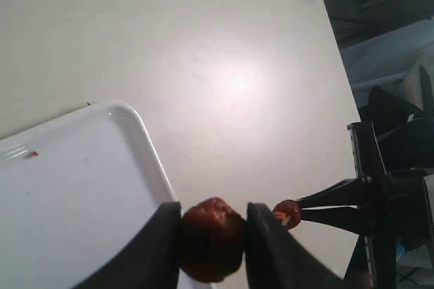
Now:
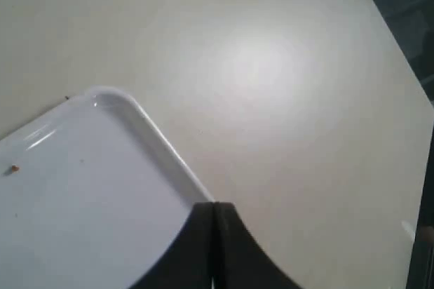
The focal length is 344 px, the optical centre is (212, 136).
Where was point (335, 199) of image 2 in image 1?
hidden
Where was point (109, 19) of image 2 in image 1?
[132, 44]
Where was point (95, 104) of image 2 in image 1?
[110, 113]
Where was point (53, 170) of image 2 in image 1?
[64, 162]
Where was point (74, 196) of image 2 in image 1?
[76, 188]
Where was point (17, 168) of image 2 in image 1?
[37, 154]
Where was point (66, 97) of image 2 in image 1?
[88, 103]
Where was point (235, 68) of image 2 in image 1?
[224, 106]
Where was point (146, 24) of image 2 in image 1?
[160, 54]
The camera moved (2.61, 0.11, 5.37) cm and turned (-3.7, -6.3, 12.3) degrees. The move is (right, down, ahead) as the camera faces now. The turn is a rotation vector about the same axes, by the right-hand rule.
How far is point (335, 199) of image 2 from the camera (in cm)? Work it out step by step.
Same point in image 1: hidden, so can't triangulate
Estimated depth ≈ 44.2 cm
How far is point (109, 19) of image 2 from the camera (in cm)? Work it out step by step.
Same point in image 1: (132, 44)
Lens distortion: small
Without the rotation = (132, 44) rotated by (3.7, 6.3, -12.3) degrees = (150, 37)
Shift in x = 150 - 109 = 41 px
Pixels from centre = 150 - 212 = -62 px
Depth = (focal length * move right - pixels from centre * move ahead) / shift = (344 * 2.61 - (-62) * 5.37) / 41 = (897.84 - (-332.94)) / 41 = 1230.78 / 41 = 30.0 cm
